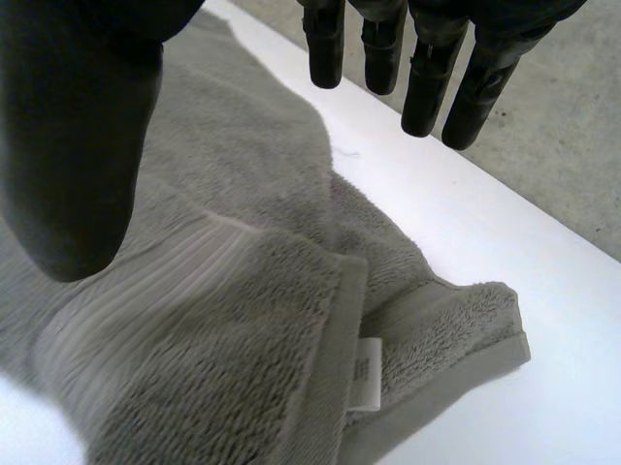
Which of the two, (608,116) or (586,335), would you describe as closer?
(586,335)

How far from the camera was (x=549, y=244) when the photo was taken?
1.515 ft

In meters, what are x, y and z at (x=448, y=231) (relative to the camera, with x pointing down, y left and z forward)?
(0.002, -0.151, 0.408)

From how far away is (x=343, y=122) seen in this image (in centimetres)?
50.0

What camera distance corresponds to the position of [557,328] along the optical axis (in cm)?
35.1

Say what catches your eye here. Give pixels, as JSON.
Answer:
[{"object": "small white label", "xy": [361, 372]}]

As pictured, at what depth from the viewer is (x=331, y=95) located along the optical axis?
557 millimetres

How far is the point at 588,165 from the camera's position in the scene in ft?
1.581

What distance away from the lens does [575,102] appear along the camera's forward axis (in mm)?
471

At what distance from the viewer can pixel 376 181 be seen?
426 millimetres

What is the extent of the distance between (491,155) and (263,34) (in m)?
0.436

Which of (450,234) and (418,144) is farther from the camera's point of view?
(418,144)

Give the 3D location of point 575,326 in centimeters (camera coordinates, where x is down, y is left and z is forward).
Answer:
(9.3, -25.7, 36.2)

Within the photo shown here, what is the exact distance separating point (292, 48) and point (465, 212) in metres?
0.426

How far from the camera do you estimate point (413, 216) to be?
40.5 centimetres

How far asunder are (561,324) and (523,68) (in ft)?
1.089

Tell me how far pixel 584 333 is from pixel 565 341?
34mm
